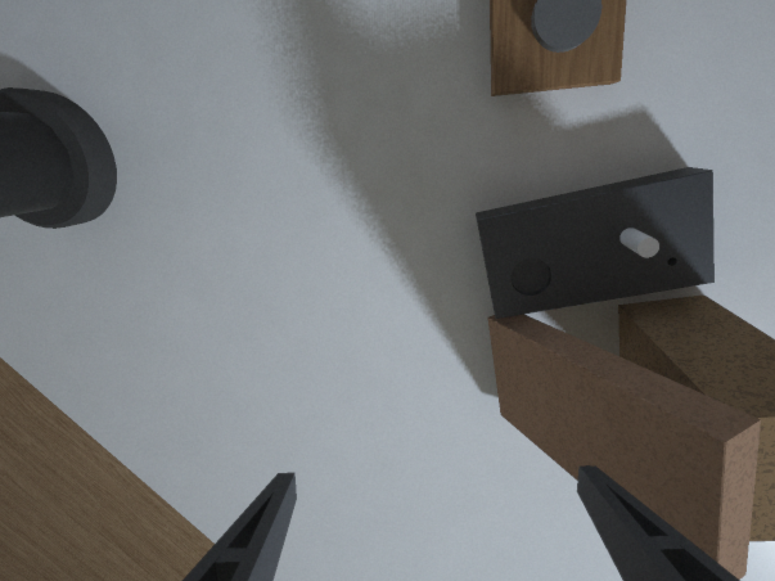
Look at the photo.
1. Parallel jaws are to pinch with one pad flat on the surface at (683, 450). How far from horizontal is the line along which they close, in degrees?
30 deg
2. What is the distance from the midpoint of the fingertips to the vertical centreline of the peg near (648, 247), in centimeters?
11 cm
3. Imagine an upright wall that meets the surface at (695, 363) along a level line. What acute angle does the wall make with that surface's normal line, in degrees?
90 deg
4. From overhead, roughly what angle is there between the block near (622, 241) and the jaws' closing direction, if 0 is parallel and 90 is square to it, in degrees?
13 deg
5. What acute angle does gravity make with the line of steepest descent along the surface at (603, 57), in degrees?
90 deg
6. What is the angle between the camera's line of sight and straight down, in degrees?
23 deg
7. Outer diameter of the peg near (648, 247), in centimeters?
1 cm
